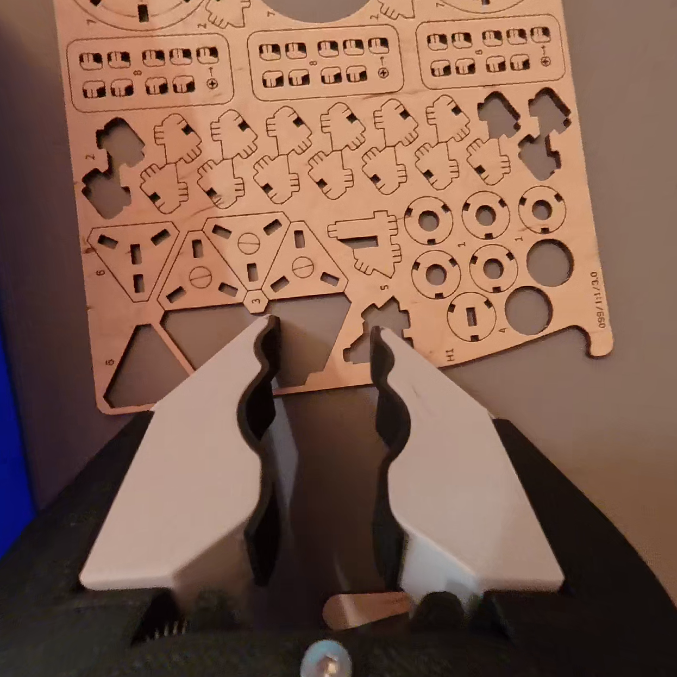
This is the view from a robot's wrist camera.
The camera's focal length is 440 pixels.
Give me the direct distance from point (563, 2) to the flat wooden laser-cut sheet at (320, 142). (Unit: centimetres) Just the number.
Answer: 11
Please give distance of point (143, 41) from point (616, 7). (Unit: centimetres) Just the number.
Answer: 18
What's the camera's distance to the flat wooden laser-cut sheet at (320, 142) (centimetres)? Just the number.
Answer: 16
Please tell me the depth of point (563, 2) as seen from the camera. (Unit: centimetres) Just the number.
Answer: 18
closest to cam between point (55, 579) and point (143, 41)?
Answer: point (55, 579)
